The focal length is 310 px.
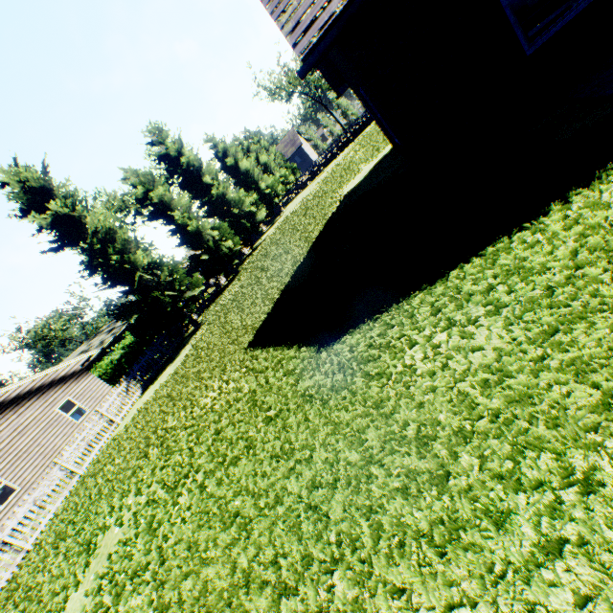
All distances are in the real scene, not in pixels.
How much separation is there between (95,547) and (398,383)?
7.19 meters

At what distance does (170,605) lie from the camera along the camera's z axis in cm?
338

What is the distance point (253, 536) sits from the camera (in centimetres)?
319

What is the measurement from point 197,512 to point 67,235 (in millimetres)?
16586

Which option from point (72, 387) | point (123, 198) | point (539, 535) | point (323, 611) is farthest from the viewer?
point (123, 198)

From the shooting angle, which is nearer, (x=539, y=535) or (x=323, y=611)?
(x=539, y=535)

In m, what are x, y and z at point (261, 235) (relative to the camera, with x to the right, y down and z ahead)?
(-5.86, -9.39, 40.34)

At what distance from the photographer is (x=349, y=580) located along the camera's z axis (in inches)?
88.5

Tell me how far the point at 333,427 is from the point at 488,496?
5.51ft

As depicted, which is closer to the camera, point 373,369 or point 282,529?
point 282,529

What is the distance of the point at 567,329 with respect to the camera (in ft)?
7.72

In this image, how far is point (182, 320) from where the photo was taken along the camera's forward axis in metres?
17.1

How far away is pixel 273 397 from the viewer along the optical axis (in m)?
5.05

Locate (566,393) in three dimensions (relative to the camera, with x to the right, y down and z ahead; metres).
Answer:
(1.77, 0.59, 2.08)

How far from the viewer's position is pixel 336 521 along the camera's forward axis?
105 inches

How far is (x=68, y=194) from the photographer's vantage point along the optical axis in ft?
52.6

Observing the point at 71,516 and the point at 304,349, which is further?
the point at 71,516

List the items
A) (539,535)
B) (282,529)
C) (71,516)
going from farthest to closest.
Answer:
(71,516) → (282,529) → (539,535)

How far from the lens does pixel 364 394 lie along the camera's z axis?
3539mm

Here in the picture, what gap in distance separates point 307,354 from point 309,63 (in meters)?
4.80

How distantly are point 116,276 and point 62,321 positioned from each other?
58.4 meters

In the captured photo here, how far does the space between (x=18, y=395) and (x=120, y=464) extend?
14586 millimetres

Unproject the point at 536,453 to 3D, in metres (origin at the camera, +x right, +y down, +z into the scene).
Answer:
(1.48, 0.94, 1.96)
